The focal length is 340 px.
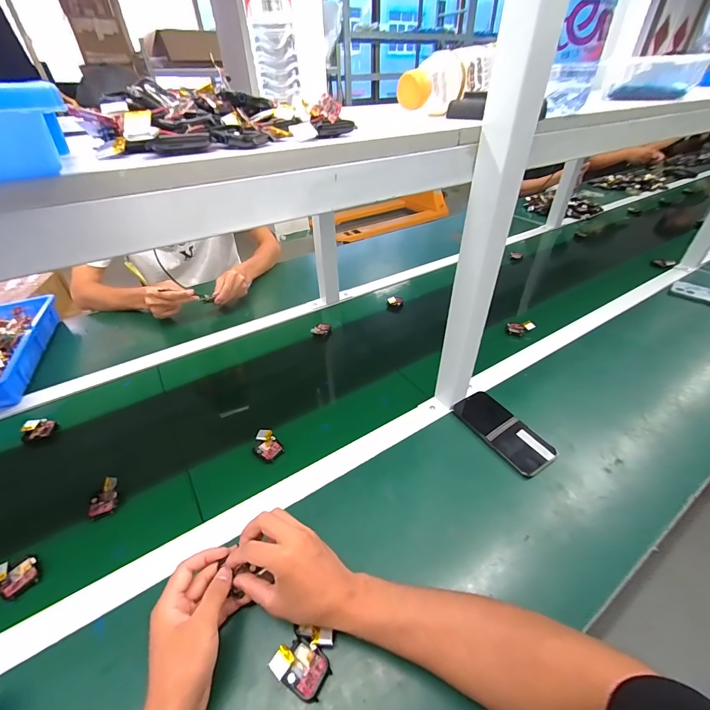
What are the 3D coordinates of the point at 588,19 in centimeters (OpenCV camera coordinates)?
(24.9, -35.8, 36.3)

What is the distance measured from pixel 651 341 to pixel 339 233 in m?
2.279

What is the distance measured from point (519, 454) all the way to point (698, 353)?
1.591ft

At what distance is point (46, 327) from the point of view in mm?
754

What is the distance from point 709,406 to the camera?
23.21 inches

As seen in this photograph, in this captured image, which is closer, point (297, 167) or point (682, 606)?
point (297, 167)

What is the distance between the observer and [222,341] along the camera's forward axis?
2.614 feet

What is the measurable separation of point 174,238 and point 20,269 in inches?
3.88

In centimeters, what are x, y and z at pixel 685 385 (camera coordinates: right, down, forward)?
(58.3, 5.3, 60.0)

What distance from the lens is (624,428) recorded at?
0.544 meters

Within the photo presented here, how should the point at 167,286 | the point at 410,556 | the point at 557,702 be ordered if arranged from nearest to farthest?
the point at 557,702, the point at 410,556, the point at 167,286

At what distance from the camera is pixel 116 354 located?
2.547ft

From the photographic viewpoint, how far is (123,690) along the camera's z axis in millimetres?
335

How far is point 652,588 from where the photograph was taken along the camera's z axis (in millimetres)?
1048

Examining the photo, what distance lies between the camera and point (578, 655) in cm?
28.5

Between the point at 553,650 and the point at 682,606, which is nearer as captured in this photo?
the point at 553,650

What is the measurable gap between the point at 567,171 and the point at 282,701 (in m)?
1.395

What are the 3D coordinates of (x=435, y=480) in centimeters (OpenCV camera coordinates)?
(11.1, 17.3, 47.0)

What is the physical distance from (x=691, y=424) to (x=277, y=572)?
69.0 centimetres

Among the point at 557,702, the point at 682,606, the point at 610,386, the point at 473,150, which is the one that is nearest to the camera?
the point at 557,702

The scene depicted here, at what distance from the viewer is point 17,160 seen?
19.5cm

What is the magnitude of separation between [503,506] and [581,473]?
13.7 centimetres
